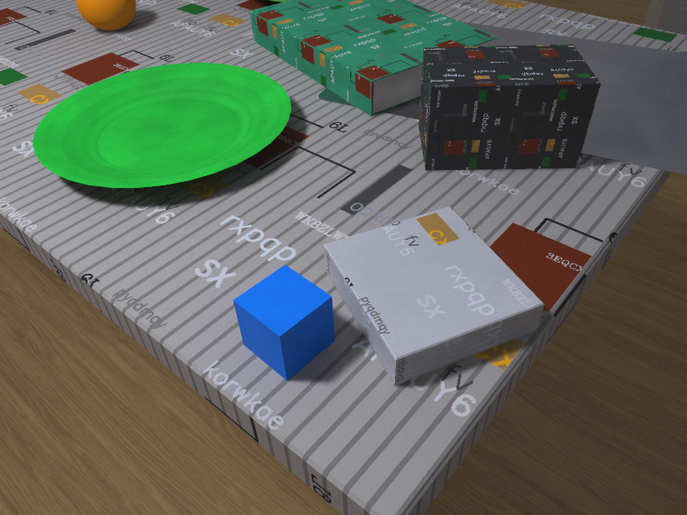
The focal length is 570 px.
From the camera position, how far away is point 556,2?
8.677ft

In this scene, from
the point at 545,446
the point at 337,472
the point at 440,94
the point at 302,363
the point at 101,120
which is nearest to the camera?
the point at 337,472

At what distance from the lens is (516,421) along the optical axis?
3.402 feet

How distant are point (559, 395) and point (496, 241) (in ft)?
2.651

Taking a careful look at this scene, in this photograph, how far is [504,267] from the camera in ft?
1.071

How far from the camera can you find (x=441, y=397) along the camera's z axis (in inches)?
11.41

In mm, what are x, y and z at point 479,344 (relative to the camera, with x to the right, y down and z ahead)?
(73, 47, 304)

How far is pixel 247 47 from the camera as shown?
2.082ft

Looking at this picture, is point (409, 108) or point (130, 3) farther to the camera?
point (130, 3)

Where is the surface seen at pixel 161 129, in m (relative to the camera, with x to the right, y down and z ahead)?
(-0.160, -0.112, 0.496)

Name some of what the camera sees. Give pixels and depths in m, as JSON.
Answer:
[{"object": "box", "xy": [429, 293], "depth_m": 0.313}]

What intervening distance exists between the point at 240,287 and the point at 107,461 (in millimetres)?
815

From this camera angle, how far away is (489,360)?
307 millimetres

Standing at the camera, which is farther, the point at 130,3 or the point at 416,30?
the point at 130,3

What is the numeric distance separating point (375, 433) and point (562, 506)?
79.4cm

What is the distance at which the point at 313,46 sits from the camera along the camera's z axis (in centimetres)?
54.4

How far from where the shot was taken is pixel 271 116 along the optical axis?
19.10 inches

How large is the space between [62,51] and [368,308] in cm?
54.2
